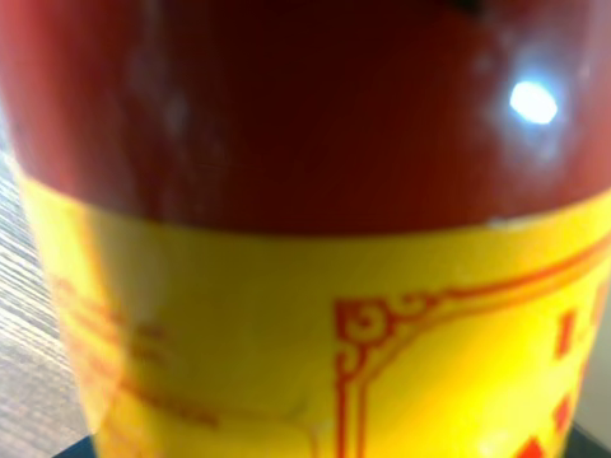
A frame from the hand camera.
[request] Estimate the distance between the camera and point <28, 244>. (Unit: cm) Round it. Digits only.
[reply] 25
[request] How much further away from here is point <1, 169> than point <19, 411>? (Unit: cm) Round it. Digits only.
[reply] 3
[request] How far does the camera sit from point <5, 167>? (Unit: cm) Round it. Digits only.
[reply] 26
[request] Distance of point <5, 197> relative to point <1, 169>? (Unit: cm) Round it. Digits only.
[reply] 2
[request] Point <61, 395> — depth? (Unit: cm) Round it. Digits only.
[reply] 23
[request] Checking: how far is point <61, 395> from point <5, 167>? (Unit: cm) Round it. Digits only.
[reply] 14
